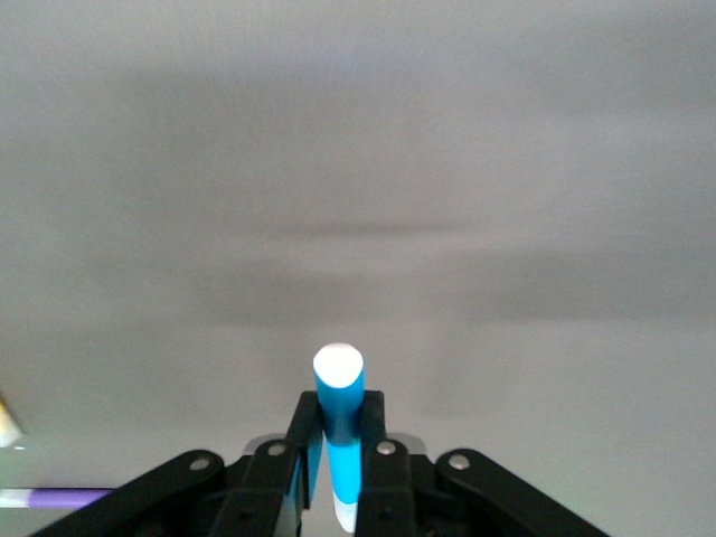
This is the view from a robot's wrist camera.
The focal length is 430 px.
Query: Depth to the point at column 397, row 114, please. No need to be exact.
Result: roughly 7 inches
Query: I want the depth gap: how far behind the point at column 293, row 478 is the point at column 279, row 250? No need to be exact.
Result: roughly 5 inches
Query: What's the depth to the point at column 486, row 195? No need to be exact.
Result: roughly 8 inches
Query: what is distance of the point at column 568, row 147 to the camera
No need to be exact.
Result: roughly 7 inches
Query: How far is the point at column 655, row 44 from where the picture was taken? No need to be exact.
Result: roughly 6 inches
Query: depth of the point at column 651, row 421
No need to be exact.
Result: roughly 11 inches
